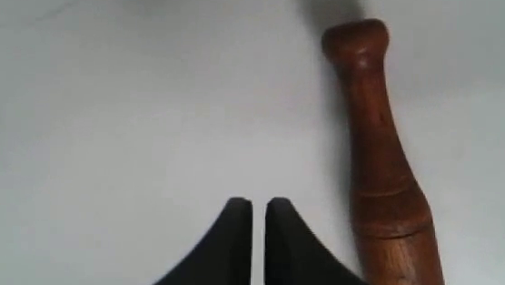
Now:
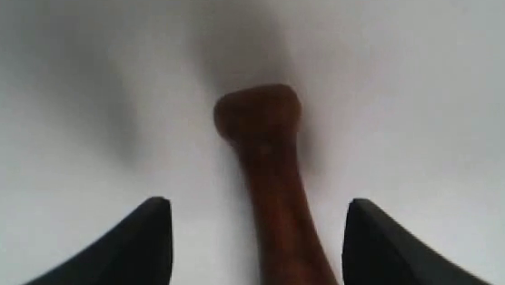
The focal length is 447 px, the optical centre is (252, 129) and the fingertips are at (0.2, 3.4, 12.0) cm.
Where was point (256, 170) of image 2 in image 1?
[353, 80]
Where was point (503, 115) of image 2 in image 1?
out of view
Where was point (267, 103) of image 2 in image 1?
[364, 31]
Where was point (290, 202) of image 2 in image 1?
[377, 104]
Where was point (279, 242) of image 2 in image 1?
[368, 134]
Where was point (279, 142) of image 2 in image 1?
[372, 59]
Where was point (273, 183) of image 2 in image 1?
[366, 89]
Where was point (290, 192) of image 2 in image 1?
[378, 96]
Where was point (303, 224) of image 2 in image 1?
[386, 121]
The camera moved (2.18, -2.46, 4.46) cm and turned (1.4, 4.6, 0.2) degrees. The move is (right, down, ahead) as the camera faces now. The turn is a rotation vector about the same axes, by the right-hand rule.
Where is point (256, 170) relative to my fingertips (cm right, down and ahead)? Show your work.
In image 1: (353, 80)
Lens distortion: small
With the camera's turn undone = (353, 80) rotated by (-1.4, -4.6, -0.2) degrees = (316, 91)
Shift in y = 91 − 170 = -79 px
Pixels from centre = 91 − 129 = -38 px
Depth = (focal length × move down − pixels from centre × move ahead) / shift = (447 × (-2.46) − (-38) × 4.46) / (-79) = (-1099.62 − (-169.48)) / (-79) = -930.14 / (-79) = 11.8 cm
Right of the camera = (x − centre x) × depth / focal length = (256 − 252) × 11.8 / 447 = 0.1 cm
Down from the camera = (y − centre y) × depth / focal length = (170 − 129) × 11.8 / 447 = 1.1 cm
From the fingertips = (right, down, depth) − fingertips = (0.1, 1.1, 11.8) − (0.2, 3.4, 12.0) = (-0.1, -2.3, -0.2) cm
Is that point where the fingertips would close? no
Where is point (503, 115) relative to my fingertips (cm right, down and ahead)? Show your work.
In image 1: out of view, so can't triangulate
Estimated depth ≈ 13.3 cm
Right of the camera = (x − centre x) × depth / focal length = (503 − 252) × 13.3 / 447 = 7.5 cm
Down from the camera = (y − centre y) × depth / focal length = (115 − 129) × 13.3 / 447 = -0.4 cm
From the fingertips = (right, down, depth) − fingertips = (7.5, -0.4, 13.3) − (0.2, 3.4, 12.0) = (7.3, -3.8, 1.3) cm
Is that point where the fingertips would close? no
